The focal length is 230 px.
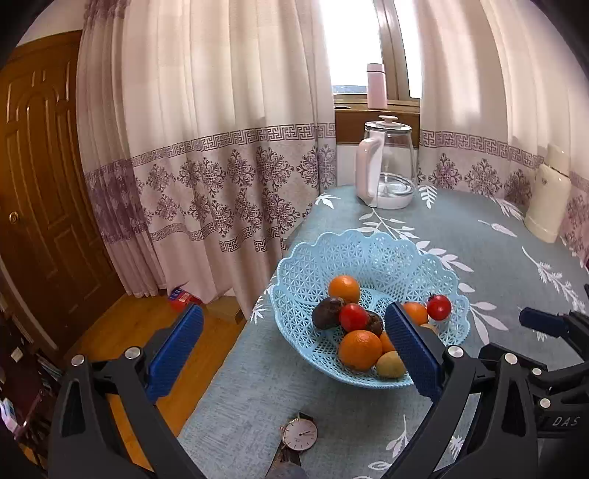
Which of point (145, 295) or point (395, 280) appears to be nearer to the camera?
point (395, 280)

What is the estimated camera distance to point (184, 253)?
43.95 inches

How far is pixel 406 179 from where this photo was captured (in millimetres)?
502

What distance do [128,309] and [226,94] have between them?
1447mm

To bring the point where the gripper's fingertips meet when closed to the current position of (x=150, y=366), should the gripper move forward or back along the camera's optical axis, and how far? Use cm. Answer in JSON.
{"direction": "back", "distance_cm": 7.1}

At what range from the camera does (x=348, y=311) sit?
198 mm

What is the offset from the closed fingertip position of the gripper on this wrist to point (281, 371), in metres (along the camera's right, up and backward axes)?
(-0.010, -0.094, -0.067)

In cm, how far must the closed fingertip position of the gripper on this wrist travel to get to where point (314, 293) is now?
14.3

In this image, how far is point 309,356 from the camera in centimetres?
16.9

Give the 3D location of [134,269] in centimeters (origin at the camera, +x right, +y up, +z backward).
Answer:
(-98.9, -17.8, -116.9)

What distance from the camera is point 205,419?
0.156m

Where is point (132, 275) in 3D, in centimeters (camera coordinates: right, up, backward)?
(-103.4, -22.1, -119.3)

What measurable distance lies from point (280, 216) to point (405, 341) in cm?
73.3

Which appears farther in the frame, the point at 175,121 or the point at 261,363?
the point at 175,121

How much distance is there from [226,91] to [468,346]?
84.3 cm

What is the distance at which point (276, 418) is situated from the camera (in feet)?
0.511

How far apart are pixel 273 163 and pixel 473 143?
66.2 cm

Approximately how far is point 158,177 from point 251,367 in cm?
105.2

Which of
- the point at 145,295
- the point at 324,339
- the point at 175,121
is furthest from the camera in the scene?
the point at 145,295

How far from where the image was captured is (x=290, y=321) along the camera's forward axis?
210 millimetres

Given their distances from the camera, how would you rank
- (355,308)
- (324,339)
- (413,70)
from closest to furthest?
1. (355,308)
2. (324,339)
3. (413,70)

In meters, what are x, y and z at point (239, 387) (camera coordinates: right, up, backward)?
(-0.052, -0.143, -0.185)

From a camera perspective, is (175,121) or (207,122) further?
(175,121)

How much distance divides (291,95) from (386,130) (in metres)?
0.331

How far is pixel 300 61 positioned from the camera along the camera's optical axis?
50.9 cm

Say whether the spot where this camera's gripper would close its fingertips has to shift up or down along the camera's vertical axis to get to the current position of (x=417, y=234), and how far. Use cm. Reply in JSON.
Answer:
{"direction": "up", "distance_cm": 4.8}

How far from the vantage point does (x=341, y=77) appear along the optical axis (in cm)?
68.6
